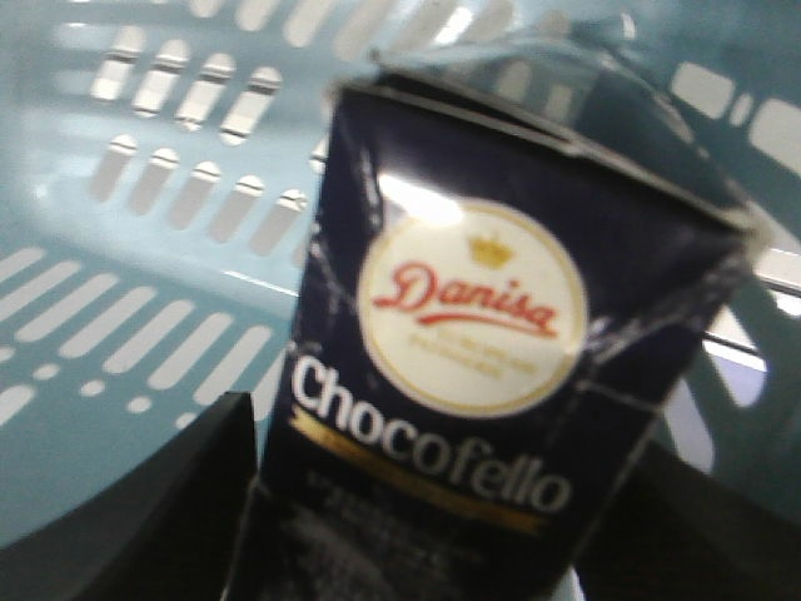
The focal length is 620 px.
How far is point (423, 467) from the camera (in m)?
0.079
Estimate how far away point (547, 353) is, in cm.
7.1
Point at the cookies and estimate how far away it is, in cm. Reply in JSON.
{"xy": [462, 376], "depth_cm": 7.4}
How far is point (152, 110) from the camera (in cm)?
23.9
